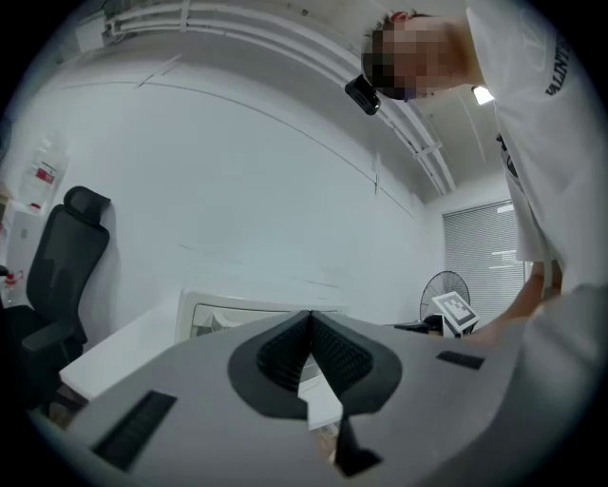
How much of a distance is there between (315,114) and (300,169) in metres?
0.75

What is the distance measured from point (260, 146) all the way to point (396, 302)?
186.1 centimetres

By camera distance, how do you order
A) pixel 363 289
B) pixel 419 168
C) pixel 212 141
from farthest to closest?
1. pixel 419 168
2. pixel 363 289
3. pixel 212 141

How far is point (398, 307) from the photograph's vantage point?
132.1 cm

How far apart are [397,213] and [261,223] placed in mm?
1502

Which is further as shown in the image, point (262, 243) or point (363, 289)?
point (363, 289)

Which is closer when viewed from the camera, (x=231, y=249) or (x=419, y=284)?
(x=231, y=249)

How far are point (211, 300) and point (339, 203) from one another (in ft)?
3.46

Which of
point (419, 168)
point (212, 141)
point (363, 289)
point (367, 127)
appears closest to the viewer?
point (212, 141)

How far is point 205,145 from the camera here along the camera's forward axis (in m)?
0.67

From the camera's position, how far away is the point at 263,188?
811mm

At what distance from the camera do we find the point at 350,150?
4.040 ft

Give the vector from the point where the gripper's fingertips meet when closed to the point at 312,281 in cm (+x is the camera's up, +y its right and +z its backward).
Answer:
(-19.2, 3.1, -77.7)

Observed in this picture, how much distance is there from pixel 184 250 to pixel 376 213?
1489 mm

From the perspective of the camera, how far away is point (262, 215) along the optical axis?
79.3 cm

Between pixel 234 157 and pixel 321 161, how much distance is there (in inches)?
25.46

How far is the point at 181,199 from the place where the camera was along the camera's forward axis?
598mm

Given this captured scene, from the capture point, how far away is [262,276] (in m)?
0.76

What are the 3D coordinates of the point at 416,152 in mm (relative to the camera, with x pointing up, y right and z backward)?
(1074, 1322, -1292)

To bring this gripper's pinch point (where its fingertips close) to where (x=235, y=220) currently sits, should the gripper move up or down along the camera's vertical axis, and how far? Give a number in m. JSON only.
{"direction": "up", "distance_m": 0.173}

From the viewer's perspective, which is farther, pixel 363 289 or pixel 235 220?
pixel 363 289

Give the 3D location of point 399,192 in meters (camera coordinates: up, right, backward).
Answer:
(0.634, 1.190, -1.582)

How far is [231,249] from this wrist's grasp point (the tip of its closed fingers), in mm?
710

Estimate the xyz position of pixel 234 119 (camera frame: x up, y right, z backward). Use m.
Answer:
(0.859, -0.501, -0.754)

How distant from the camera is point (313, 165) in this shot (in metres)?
1.00

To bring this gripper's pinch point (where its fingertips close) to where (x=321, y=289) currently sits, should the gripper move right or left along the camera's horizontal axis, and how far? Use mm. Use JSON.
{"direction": "right", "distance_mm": 95}

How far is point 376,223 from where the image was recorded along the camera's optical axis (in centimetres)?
125.8
